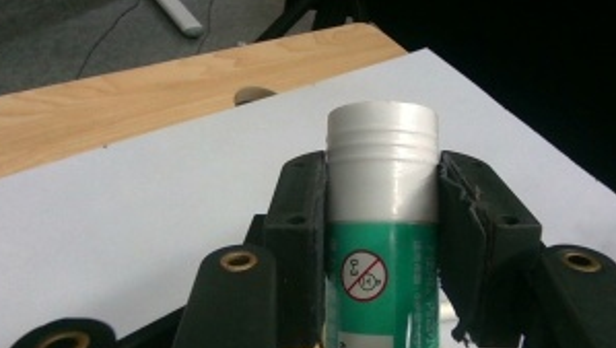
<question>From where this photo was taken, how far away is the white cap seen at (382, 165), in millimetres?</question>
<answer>93</answer>
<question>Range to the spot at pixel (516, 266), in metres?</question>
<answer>0.074</answer>
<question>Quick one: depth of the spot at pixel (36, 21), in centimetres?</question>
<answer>137.0</answer>
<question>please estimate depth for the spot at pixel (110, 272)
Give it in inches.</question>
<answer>10.3</answer>
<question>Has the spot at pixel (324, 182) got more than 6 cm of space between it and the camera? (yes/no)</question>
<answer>yes</answer>
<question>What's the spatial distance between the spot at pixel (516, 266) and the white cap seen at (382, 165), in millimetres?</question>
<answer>33</answer>
